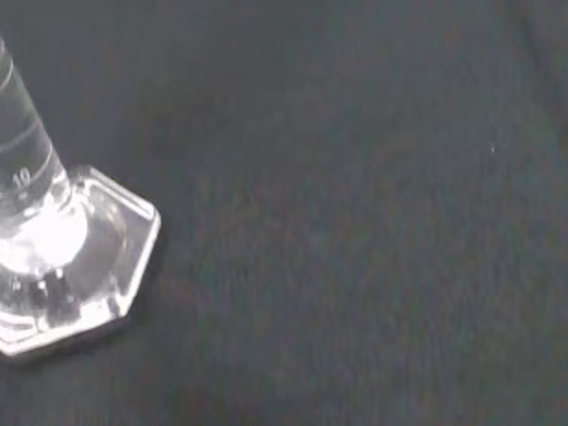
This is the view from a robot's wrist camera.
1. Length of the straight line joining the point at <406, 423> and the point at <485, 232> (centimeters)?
around 5.8 cm
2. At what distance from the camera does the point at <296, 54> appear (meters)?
around 0.350 m
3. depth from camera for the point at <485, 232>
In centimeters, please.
around 29.3 cm
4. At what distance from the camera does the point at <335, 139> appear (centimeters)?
around 32.4 cm
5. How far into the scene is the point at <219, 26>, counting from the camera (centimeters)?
around 36.6 cm
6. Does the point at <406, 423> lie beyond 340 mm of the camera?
no
